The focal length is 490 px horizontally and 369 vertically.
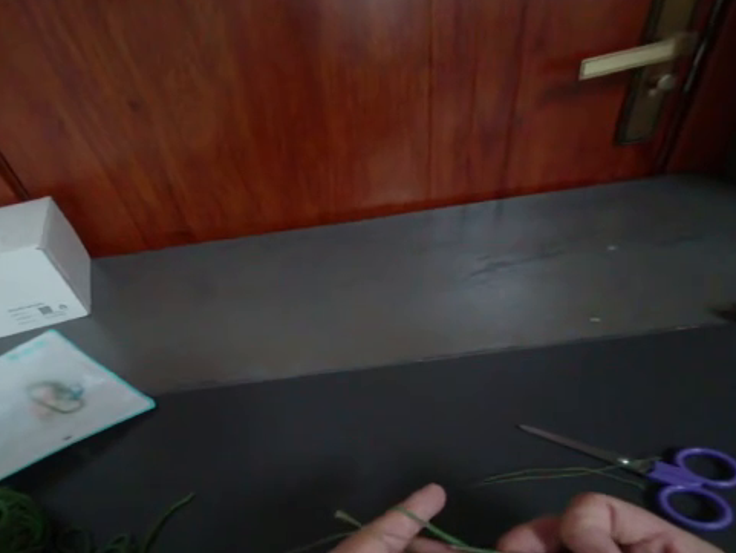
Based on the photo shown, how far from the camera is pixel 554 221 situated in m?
0.706

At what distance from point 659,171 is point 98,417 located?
863mm

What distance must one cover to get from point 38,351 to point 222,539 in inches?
12.14

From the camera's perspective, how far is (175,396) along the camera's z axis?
39.9 centimetres

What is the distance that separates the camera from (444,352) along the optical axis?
0.444m

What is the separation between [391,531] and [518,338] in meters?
0.300

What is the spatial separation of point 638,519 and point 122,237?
0.772 m

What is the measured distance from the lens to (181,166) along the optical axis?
0.686 m

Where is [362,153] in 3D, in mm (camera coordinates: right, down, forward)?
(-14, -223, 723)

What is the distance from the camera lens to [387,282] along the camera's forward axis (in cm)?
55.9

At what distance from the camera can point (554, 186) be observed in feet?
2.730

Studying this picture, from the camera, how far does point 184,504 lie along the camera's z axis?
0.944ft

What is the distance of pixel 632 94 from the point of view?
73.9 cm

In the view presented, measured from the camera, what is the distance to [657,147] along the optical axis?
2.598 ft

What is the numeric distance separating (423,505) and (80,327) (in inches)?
19.59

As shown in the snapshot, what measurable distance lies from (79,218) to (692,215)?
82.3 cm

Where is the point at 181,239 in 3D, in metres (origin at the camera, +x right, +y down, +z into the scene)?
(-0.303, -0.080, 0.764)

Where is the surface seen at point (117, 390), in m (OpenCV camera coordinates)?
(-0.230, 0.138, 0.401)
